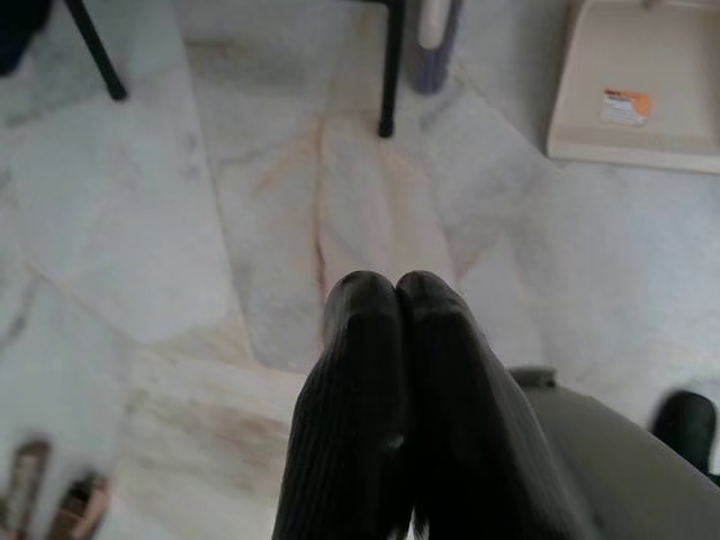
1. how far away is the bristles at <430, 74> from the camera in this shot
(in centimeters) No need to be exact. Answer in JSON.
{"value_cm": 64}
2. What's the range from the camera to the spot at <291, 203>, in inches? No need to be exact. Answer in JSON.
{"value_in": 27}
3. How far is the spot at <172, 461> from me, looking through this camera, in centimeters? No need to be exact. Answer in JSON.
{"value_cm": 68}
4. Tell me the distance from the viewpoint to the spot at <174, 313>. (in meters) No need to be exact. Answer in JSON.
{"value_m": 0.69}
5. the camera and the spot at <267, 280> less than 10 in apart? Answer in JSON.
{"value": false}
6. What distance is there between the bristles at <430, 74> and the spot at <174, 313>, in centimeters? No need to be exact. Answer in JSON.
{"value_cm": 51}
